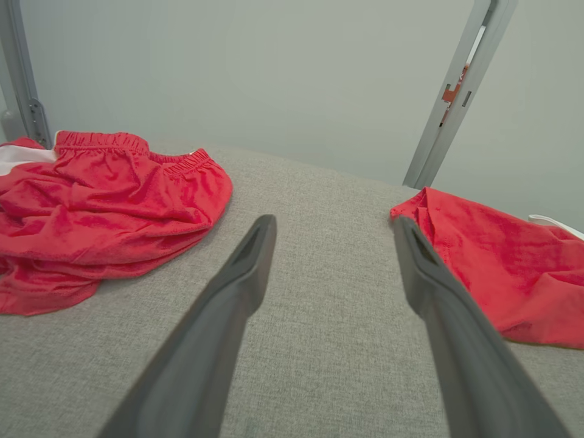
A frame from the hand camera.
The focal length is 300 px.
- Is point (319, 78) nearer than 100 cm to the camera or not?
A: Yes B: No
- A
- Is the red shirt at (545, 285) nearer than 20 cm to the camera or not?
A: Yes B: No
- B
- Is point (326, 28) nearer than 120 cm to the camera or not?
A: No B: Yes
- B
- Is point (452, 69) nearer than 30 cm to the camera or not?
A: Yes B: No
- B
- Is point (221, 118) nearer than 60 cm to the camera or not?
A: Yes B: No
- B
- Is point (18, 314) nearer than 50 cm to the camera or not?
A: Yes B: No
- A
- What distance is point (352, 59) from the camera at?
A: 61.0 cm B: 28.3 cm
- A
